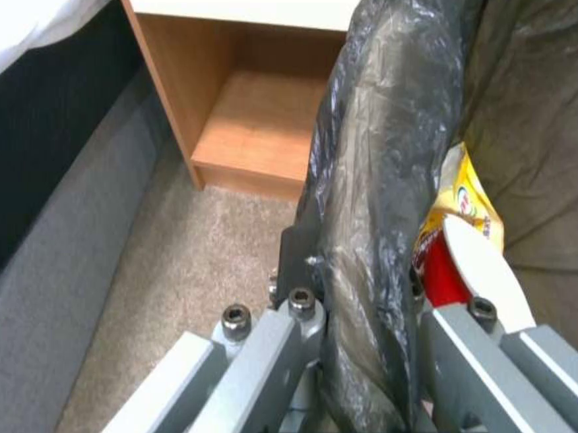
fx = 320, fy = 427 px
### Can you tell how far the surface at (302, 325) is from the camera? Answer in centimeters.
Approximately 10 centimeters.

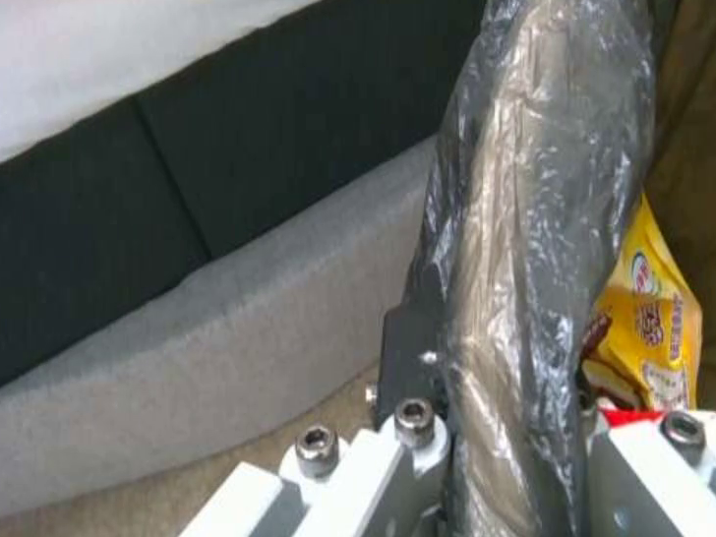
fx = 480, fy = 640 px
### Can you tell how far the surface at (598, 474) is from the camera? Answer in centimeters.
Approximately 9 centimeters.

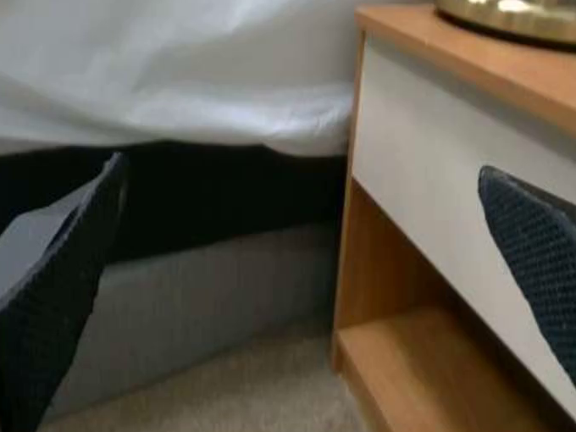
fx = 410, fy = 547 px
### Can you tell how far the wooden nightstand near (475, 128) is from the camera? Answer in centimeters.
Approximately 32 centimeters.

